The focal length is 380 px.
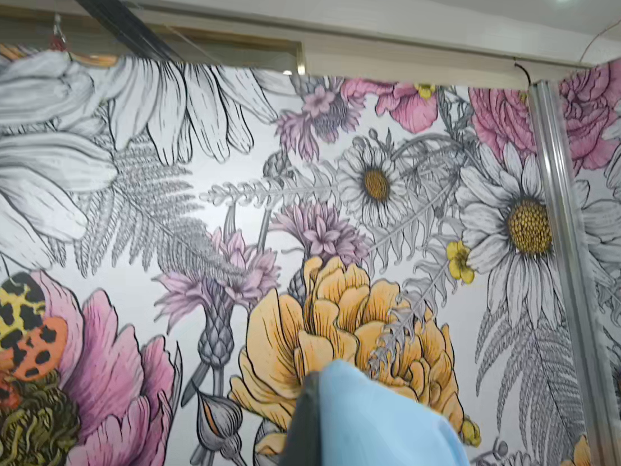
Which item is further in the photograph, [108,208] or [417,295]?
[417,295]

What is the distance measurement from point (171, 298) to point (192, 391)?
0.313 ft

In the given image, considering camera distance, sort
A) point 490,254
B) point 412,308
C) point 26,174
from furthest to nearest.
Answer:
point 490,254 → point 412,308 → point 26,174

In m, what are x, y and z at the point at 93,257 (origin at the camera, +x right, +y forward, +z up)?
(-0.221, 0.406, -0.021)

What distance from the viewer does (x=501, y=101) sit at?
672 mm

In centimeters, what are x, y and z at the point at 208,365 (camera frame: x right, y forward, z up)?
(-11.1, 44.9, -13.3)

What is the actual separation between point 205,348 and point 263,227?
5.66 inches

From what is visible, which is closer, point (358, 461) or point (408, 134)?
point (358, 461)

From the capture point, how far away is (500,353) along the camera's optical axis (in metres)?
0.63

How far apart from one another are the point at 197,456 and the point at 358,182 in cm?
35.9

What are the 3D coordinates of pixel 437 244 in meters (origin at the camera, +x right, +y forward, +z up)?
(0.202, 0.594, -0.014)

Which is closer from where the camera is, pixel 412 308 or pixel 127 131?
pixel 127 131

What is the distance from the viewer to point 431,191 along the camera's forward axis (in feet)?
1.95

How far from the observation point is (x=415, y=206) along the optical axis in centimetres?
58.1

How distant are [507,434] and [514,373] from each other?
3.39 inches

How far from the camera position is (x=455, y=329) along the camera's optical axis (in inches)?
23.53

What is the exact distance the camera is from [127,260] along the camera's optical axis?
418 millimetres

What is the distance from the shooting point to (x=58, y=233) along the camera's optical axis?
1.292 feet

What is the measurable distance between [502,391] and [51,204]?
66.9cm

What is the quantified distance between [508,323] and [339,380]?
24.97 inches

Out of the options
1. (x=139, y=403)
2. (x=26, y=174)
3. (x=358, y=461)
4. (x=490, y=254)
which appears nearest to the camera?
(x=358, y=461)

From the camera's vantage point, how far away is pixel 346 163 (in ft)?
1.76

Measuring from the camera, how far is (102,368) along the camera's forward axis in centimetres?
40.6
